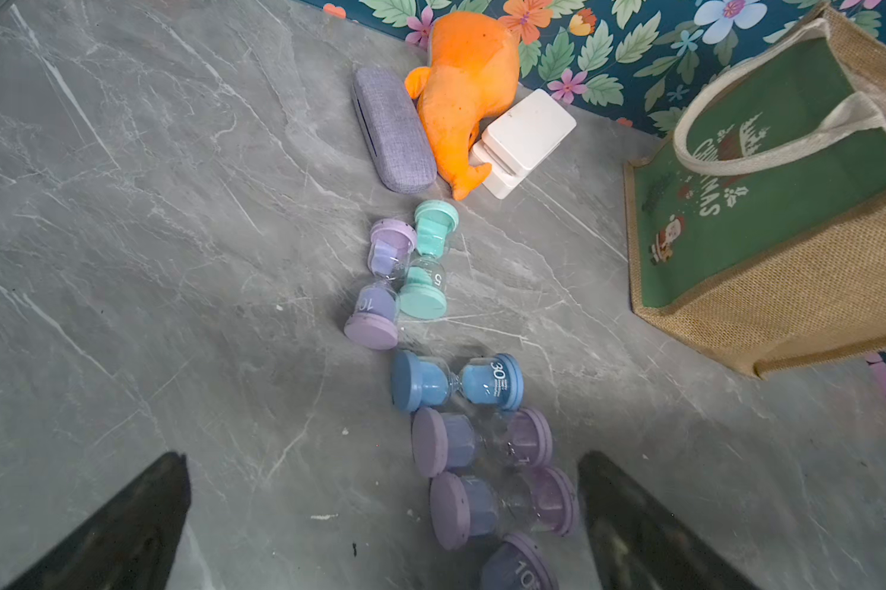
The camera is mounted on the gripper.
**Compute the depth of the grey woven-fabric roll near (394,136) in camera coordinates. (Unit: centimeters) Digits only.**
40.5

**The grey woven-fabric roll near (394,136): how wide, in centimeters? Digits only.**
6.1

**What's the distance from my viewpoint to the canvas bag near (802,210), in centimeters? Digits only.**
32.8

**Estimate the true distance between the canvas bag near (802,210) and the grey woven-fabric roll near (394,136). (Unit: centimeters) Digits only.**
35.3

